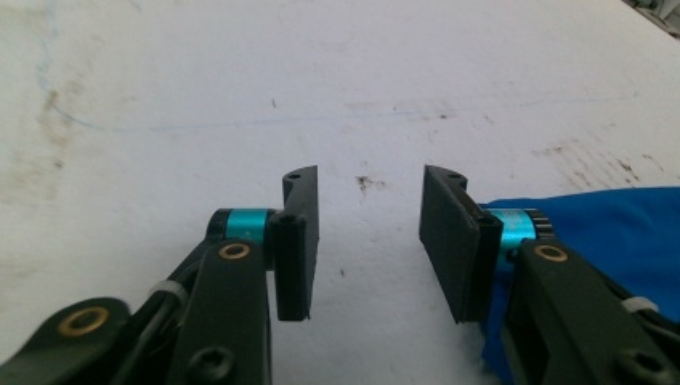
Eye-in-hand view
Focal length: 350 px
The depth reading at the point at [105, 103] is 14.1 cm.
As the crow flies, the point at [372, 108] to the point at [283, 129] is 5.3 cm.
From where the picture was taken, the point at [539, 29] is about 32.1 cm away.
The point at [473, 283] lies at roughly 8.1 cm from the camera.
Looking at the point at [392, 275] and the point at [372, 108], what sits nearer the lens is the point at [392, 275].
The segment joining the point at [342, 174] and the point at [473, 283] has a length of 8.3 cm.
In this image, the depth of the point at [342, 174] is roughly 15.2 cm.
